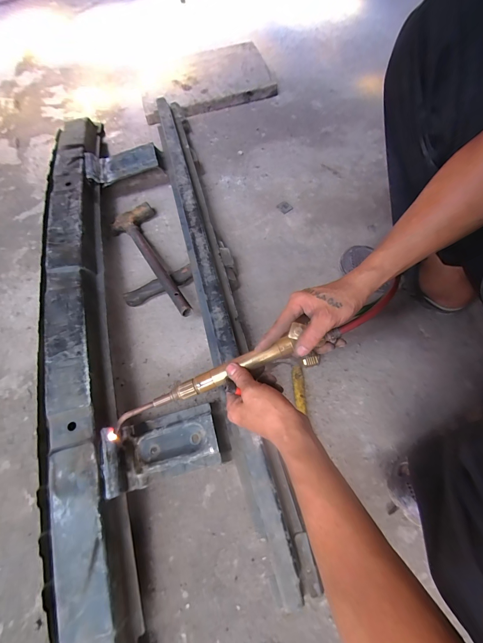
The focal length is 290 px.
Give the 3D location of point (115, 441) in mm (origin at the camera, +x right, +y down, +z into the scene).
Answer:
(-192, 184, 434)

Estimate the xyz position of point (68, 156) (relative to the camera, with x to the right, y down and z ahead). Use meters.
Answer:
(-0.433, -0.416, 0.716)

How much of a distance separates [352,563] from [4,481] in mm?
598

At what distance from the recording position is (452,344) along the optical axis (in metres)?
0.577

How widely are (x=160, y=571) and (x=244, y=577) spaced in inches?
5.18

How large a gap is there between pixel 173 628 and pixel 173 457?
24.4 centimetres

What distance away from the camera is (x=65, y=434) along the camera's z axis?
1.446ft

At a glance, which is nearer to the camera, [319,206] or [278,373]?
[278,373]

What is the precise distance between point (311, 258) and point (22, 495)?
0.740 metres

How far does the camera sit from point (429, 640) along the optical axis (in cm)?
17.0

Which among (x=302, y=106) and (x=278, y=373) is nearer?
(x=278, y=373)

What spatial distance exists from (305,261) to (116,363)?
19.01 inches

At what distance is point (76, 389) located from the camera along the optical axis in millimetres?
463

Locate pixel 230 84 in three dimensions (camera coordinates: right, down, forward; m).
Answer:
(-0.037, -0.782, 0.940)

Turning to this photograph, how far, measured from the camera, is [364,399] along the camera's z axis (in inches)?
21.24

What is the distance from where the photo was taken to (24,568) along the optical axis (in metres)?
0.458

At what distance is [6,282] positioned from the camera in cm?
67.9

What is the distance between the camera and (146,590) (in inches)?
17.19

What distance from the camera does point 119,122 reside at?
0.926 meters

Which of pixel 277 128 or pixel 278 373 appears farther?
pixel 277 128

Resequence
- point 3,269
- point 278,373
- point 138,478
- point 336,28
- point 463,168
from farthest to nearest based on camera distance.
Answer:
point 336,28, point 3,269, point 278,373, point 138,478, point 463,168

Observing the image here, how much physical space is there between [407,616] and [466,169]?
0.412 metres

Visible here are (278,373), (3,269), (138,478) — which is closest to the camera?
(138,478)
